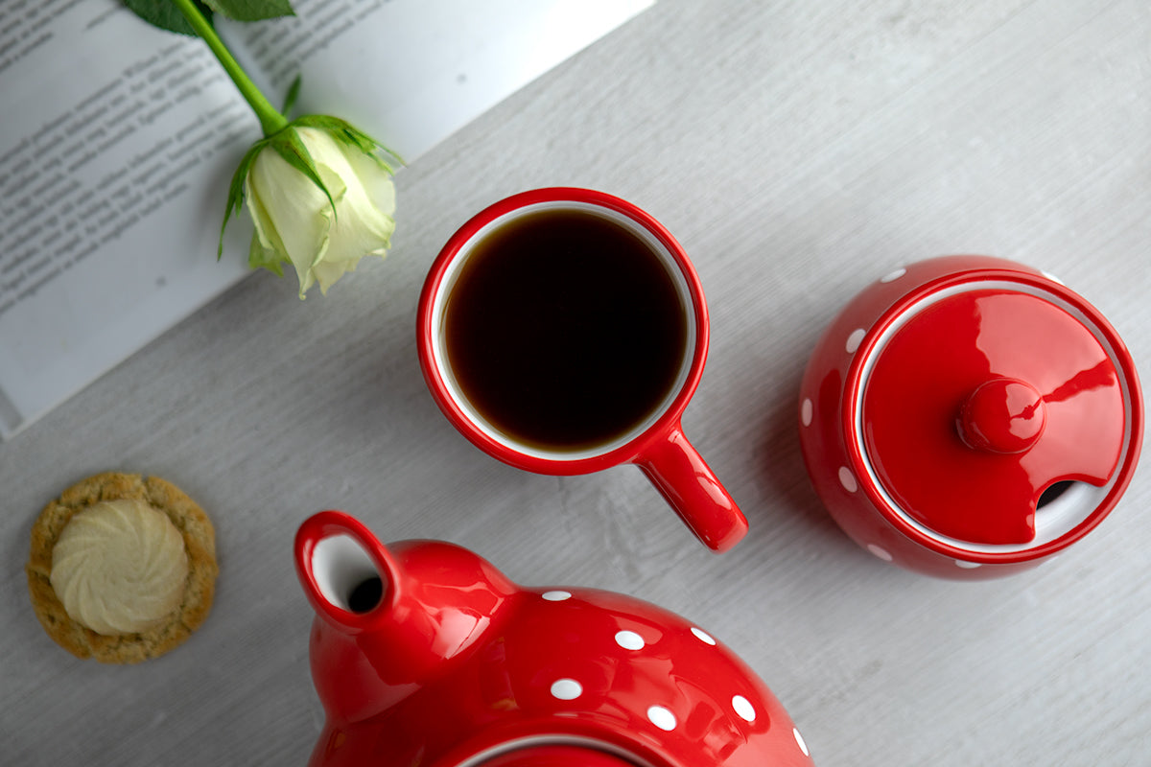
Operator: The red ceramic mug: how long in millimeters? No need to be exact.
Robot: 126
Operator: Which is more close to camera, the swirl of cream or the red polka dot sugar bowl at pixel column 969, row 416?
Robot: red polka dot sugar bowl
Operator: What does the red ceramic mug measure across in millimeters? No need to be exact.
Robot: 86
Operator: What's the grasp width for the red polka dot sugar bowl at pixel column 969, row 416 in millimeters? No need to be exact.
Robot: 95
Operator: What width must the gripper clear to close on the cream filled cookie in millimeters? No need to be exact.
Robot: 63
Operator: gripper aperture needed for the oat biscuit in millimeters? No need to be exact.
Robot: 65
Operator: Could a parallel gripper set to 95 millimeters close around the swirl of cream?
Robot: Yes
